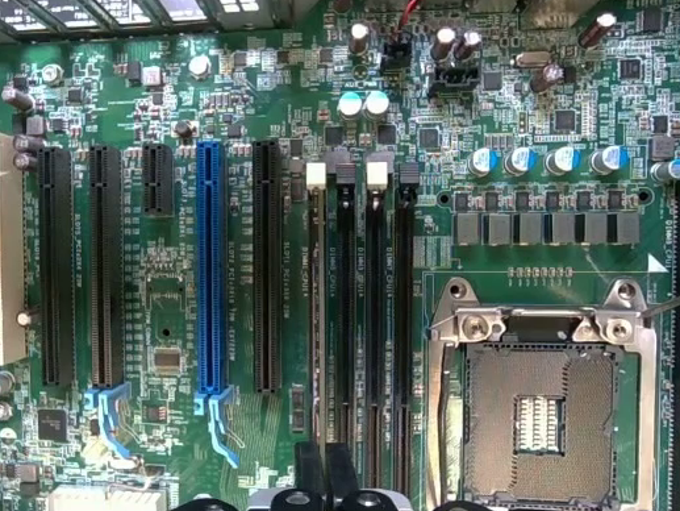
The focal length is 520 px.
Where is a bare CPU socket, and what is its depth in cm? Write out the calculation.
Pixel: (545, 415)
Edges: (538, 504), (543, 344)
Size in the image = sqrt((543 - 538)^2 + (504 - 344)^2) = 160 px
Real size ≈ 5.7 cm
Depth = focal length * real size / size in the image = 520 * 5.7 / 160 = 18.5 cm
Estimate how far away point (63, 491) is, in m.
0.198
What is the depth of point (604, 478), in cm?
17.9
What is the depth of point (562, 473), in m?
0.180
